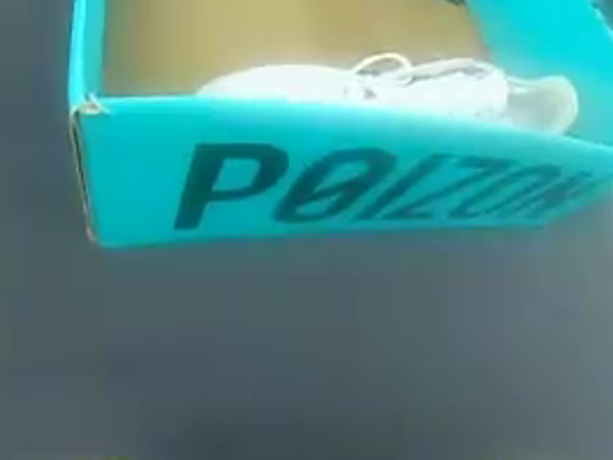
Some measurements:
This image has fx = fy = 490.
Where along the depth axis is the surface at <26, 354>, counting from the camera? 26 cm.
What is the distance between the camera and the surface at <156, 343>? 29 cm.
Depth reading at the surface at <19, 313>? 26 cm.
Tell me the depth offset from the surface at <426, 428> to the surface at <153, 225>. -5 cm.
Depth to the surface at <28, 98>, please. 31 cm.
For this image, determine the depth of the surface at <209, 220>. 29 cm.
